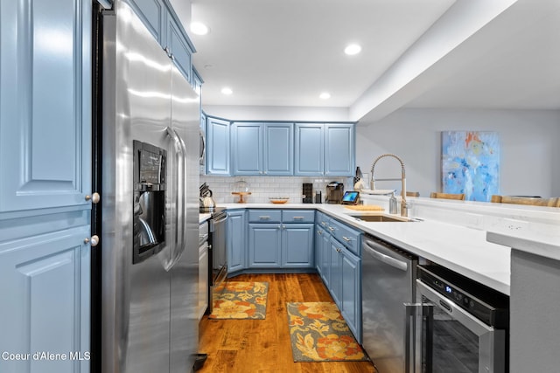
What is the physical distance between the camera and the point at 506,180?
4961 millimetres

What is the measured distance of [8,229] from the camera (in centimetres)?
57

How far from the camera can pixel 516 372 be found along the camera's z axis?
2.12ft

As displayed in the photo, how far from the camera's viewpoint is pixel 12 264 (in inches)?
22.4

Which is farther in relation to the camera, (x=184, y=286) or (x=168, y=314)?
(x=184, y=286)

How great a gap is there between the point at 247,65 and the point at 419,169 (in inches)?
137

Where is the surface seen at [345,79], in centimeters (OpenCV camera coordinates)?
(82, -134, 348)

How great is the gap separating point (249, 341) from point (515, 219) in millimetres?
1940

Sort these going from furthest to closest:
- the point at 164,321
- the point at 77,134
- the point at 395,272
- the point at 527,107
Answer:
the point at 527,107
the point at 395,272
the point at 164,321
the point at 77,134

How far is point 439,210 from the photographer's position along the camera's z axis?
2123mm

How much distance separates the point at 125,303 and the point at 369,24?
255cm

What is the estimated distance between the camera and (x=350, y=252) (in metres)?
2.20

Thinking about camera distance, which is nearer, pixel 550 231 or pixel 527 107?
pixel 550 231

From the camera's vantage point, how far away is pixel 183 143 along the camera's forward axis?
4.13 ft

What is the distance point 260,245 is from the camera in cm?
387

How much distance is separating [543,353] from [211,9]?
2561 mm

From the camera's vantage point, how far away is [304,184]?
4680mm

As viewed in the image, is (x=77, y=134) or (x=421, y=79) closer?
(x=77, y=134)

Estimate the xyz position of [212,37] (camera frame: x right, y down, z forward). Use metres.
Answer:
(-0.62, -1.36, 2.53)

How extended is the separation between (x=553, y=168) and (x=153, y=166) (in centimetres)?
673

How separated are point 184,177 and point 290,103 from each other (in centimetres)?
359

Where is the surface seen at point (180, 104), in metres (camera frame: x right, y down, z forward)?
(-0.48, -0.40, 1.35)

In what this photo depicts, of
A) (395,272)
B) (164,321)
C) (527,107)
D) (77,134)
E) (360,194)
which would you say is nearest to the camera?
(77,134)
